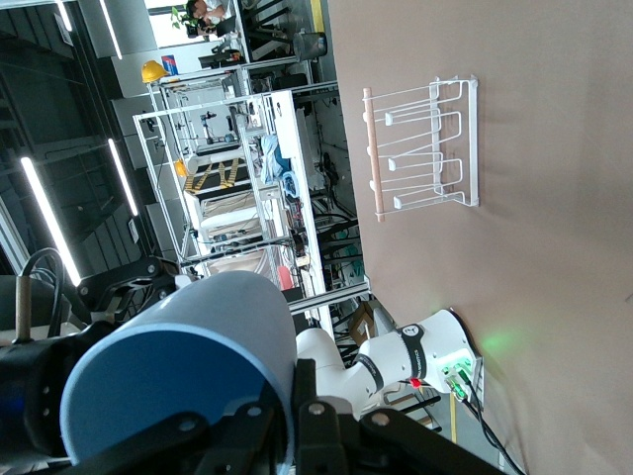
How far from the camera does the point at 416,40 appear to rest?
0.801 metres

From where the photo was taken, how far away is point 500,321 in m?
0.747

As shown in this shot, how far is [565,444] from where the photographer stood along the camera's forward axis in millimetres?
650

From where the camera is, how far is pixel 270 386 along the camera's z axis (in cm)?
13.3

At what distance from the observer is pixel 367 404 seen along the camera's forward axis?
2.808ft

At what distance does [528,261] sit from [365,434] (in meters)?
0.623

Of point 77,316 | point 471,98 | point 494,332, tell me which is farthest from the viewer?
point 494,332

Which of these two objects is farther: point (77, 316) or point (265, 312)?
point (77, 316)

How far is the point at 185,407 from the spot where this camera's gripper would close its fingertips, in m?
0.060

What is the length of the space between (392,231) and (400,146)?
0.315 meters

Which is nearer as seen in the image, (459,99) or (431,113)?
(459,99)

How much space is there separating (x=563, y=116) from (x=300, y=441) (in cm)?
56.5

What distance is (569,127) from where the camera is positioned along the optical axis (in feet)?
1.634

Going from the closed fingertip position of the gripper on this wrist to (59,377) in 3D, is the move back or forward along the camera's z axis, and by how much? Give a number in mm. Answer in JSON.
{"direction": "forward", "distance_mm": 63}

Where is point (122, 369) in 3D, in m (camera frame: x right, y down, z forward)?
(-0.080, 0.053, 0.154)

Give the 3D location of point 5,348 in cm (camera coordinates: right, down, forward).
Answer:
(-18.8, 6.6, 22.7)

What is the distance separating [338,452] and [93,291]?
28.4cm

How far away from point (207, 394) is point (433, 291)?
2.951 ft

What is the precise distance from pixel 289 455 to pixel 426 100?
0.785m

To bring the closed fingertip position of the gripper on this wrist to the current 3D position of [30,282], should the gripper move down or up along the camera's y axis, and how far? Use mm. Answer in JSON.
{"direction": "up", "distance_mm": 32}

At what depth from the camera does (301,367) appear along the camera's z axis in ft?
0.486

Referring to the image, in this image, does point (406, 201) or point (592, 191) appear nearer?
point (592, 191)

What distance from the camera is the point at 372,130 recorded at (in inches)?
26.95

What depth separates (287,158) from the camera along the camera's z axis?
256.8cm

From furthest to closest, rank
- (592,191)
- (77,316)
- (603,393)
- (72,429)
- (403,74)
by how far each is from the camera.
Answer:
(403,74) → (603,393) → (592,191) → (77,316) → (72,429)

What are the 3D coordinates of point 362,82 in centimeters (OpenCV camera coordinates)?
(13.1, -47.0, 114.7)

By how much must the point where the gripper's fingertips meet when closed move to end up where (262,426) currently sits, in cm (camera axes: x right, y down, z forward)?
(-0.5, -0.6, -5.4)
